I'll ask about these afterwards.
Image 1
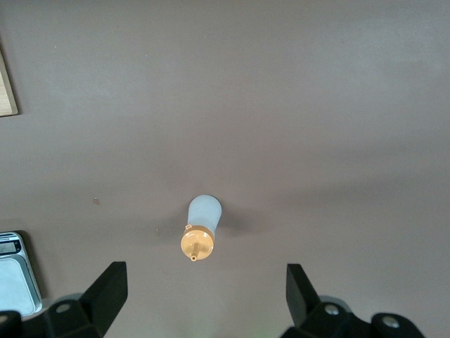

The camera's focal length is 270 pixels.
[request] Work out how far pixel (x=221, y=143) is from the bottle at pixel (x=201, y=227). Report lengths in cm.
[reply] about 18.8 centimeters
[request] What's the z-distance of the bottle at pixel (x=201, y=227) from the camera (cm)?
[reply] about 45.2 centimeters
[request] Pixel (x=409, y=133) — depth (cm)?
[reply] about 55.5 centimeters
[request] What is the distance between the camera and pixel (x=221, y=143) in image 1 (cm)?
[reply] about 56.4 centimeters
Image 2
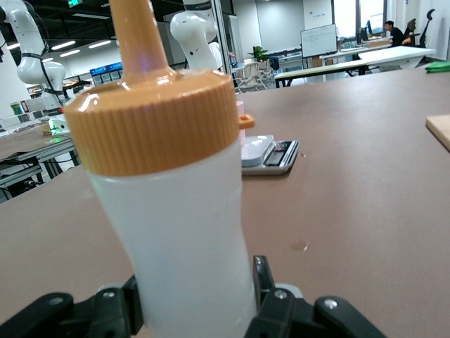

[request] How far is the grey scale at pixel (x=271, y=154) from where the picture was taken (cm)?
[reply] about 53.3 centimeters
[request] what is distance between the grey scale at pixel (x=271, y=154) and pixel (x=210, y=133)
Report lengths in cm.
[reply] about 45.3 centimeters
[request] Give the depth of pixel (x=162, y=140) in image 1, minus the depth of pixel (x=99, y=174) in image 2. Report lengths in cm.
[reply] 47.2 centimeters
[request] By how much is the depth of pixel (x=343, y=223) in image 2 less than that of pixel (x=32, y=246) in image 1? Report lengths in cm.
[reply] 30.0 centimeters
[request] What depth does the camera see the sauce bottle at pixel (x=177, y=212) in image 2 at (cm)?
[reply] about 9.4 centimeters
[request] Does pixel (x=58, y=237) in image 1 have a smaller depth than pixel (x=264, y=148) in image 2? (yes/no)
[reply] no
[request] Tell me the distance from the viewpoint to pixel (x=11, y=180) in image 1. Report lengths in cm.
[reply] about 58.8 centimeters
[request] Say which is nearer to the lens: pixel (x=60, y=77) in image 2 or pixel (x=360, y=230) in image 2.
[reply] pixel (x=360, y=230) in image 2
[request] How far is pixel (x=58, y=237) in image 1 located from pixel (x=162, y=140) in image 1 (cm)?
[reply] about 33.6 centimeters
